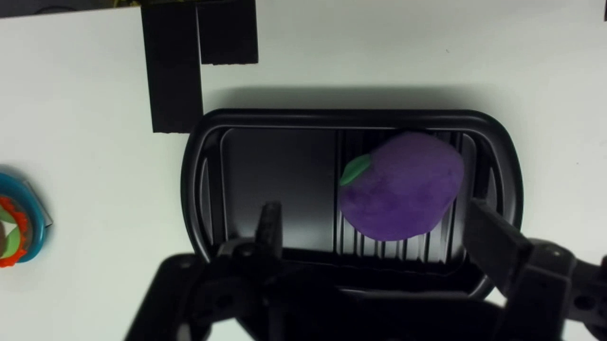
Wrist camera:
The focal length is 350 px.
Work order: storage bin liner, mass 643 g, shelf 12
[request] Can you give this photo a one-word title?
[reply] Eggplant
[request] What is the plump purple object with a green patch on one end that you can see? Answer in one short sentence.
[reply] It looks like a plush toy eggplant.
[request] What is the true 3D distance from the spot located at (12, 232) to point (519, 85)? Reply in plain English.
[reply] The real-world distance between the spot located at (12, 232) and point (519, 85) is approximately 46.8 cm.
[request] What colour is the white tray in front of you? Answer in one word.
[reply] Black
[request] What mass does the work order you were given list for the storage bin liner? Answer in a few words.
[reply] 643 g
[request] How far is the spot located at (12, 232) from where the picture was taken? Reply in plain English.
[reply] The range from the camera to the spot located at (12, 232) is 34.0 cm.
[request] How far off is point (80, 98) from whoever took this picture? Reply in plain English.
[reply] From the viewpoint of this photo, point (80, 98) is 32.3 cm away.
